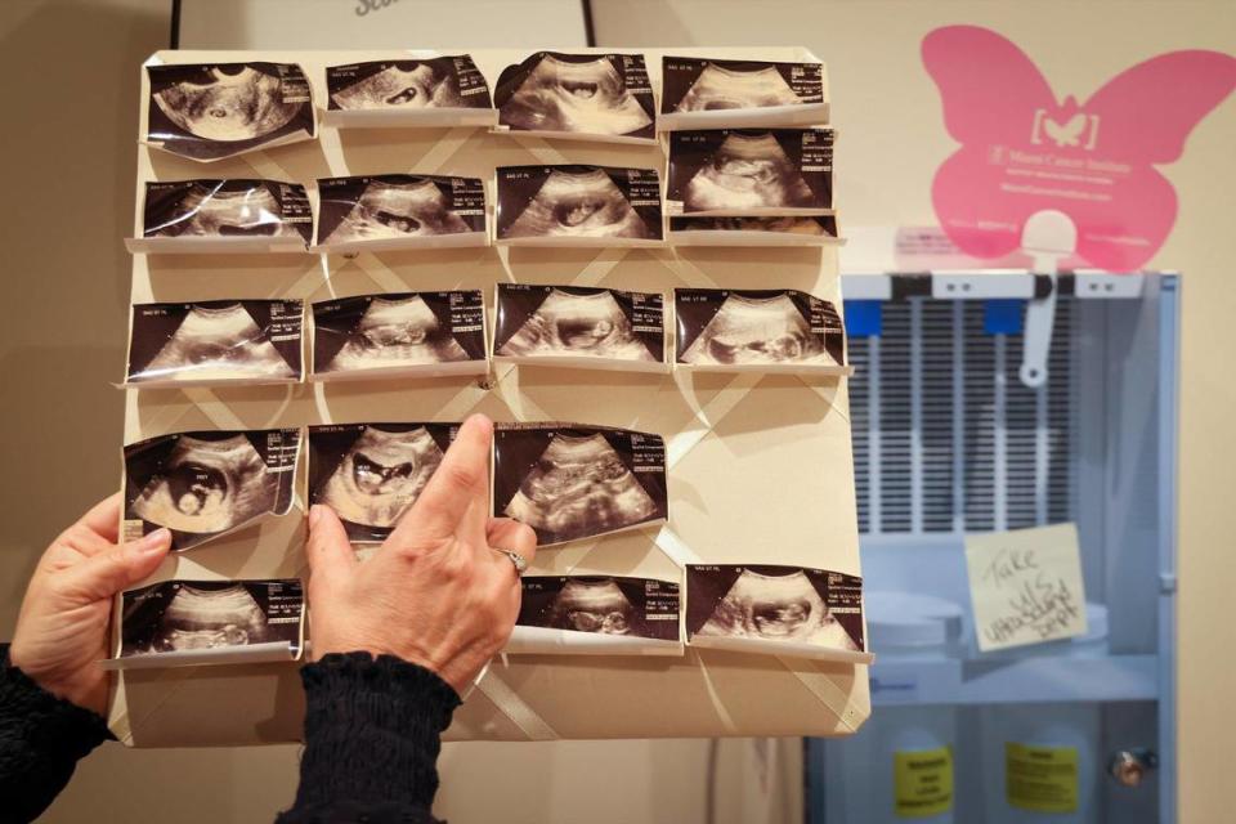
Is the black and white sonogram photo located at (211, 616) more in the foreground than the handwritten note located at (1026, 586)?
yes

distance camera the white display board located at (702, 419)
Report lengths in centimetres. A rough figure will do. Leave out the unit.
74

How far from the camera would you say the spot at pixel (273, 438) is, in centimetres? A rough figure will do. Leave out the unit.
72

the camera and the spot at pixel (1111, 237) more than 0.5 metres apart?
yes

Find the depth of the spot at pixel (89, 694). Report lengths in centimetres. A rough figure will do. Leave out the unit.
72

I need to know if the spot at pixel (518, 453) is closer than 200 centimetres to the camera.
yes

